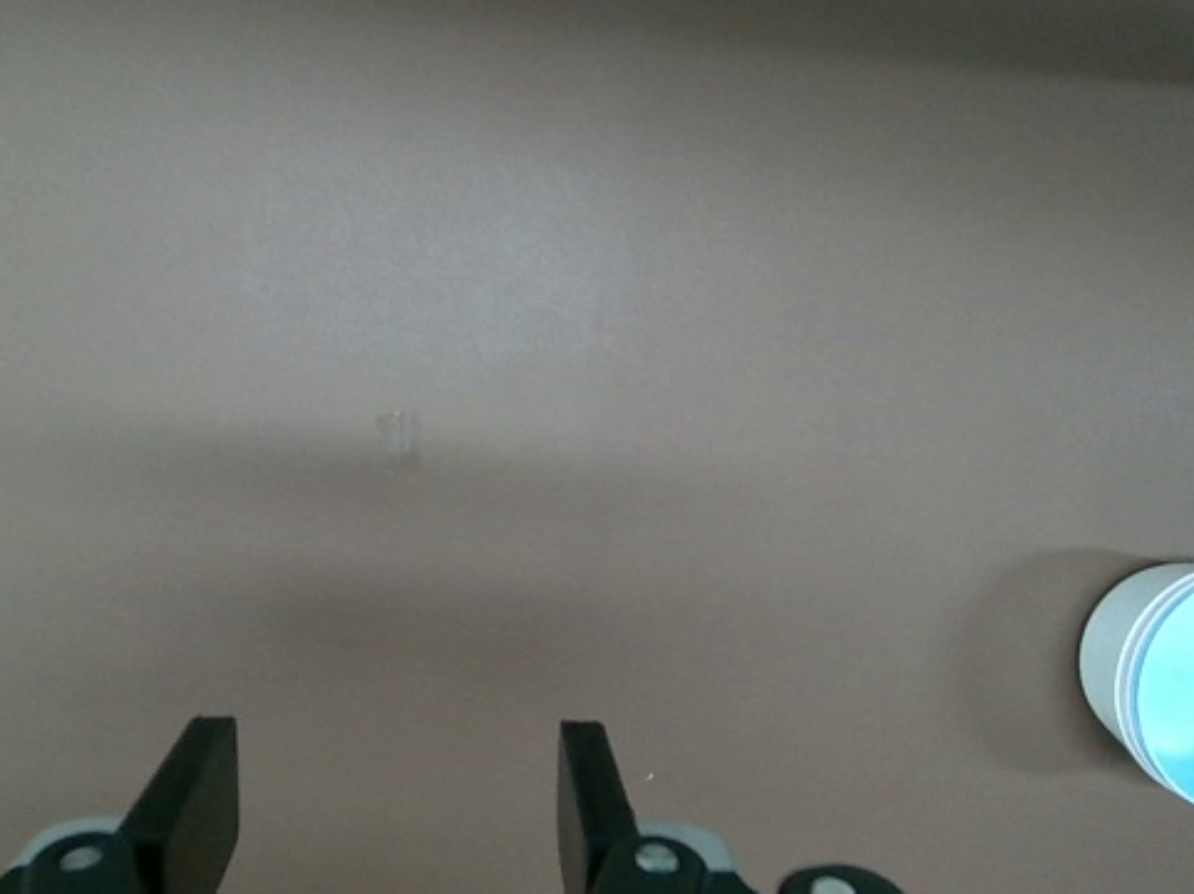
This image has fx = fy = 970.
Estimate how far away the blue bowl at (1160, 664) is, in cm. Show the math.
True size ≈ 10.4 cm
Edge pixels: (1160, 564), (1160, 783)
Size in pixels = 783 - 564 = 219 px
Depth = focal length × true size / size in pixels = 970 × 10.4 / 219 = 46.1 cm
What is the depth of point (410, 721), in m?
0.490
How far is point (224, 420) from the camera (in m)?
0.476
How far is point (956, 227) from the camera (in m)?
0.477
